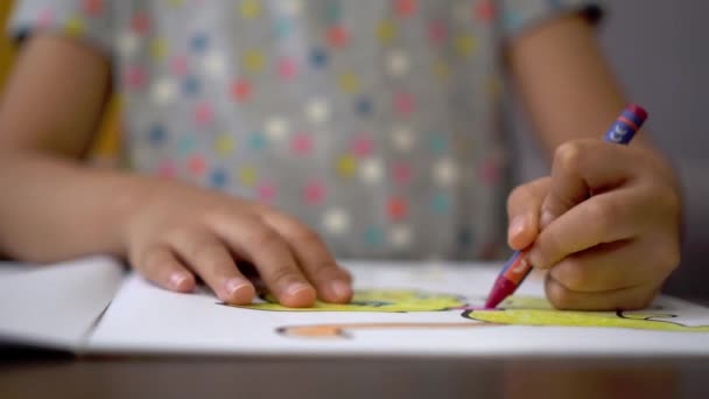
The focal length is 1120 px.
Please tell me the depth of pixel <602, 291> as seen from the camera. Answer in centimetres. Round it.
39 centimetres, roughly.
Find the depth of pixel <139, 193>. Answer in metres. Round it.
Roughly 0.50 metres.
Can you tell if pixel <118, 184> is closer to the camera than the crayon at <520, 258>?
nope
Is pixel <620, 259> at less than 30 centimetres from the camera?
nope
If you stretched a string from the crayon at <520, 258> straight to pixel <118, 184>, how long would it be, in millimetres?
They're about 213 millimetres apart.
